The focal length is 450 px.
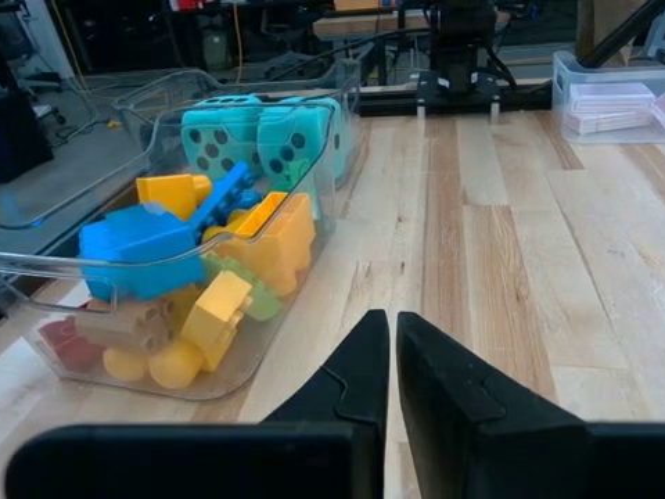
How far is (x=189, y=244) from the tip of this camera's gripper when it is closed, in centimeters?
17.8

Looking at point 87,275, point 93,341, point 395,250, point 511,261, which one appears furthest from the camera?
point 395,250

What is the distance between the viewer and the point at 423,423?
7.8cm

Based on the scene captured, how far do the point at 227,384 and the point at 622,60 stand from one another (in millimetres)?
670

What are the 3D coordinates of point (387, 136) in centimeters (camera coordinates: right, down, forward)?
(7.7, -15.7, 62.5)

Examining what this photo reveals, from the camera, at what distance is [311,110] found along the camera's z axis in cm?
46.9

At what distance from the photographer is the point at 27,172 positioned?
335.7cm

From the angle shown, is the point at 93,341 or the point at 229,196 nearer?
the point at 93,341

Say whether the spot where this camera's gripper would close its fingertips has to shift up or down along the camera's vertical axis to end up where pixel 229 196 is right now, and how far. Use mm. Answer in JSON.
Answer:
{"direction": "up", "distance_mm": 66}

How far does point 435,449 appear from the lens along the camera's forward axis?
71 mm

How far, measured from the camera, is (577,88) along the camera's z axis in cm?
55.5

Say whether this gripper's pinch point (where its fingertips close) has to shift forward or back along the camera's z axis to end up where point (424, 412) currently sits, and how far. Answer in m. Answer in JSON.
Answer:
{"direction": "back", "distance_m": 0.032}

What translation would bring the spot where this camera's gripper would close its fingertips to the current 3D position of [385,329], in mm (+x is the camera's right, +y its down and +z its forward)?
(-4, -3, -15)

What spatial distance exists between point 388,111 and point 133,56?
18.409 ft

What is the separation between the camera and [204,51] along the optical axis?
197.69 inches

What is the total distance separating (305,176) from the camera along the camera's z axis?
1.160ft

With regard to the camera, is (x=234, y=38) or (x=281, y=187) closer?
(x=281, y=187)

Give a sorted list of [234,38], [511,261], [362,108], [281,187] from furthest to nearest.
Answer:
[234,38] → [362,108] → [281,187] → [511,261]

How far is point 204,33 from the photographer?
492.1cm

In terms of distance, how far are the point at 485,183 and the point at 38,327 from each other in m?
0.407

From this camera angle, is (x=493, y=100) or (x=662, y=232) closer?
(x=662, y=232)

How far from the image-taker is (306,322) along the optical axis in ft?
1.050

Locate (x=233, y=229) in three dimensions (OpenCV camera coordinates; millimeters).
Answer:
(-78, -16, 360)

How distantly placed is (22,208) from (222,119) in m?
2.930

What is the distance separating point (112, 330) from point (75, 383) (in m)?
0.080

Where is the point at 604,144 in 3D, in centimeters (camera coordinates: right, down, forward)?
(32.7, -12.6, 52.2)

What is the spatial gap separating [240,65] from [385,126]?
4841mm
